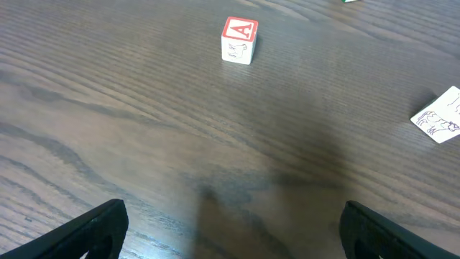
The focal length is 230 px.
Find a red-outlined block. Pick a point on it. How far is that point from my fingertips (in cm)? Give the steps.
Where the fingertips would meet: at (229, 212), depth ≈ 9.5 cm
Red-outlined block: at (240, 29), depth ≈ 22.0 cm
Ahead = object depth - fingertip depth = 22.0 - 9.5 = 12.5 cm
Right of the fingertips ≈ 0.9 cm
Down from the fingertips ≈ -12.8 cm
Distance = sqrt(ahead^2 + right^2 + down^2) = sqrt(12.5^2 + 0.9^2 + (-12.8)^2) = 17.9 cm
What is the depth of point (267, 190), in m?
0.183
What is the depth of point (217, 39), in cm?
25.6
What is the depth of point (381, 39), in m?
0.261
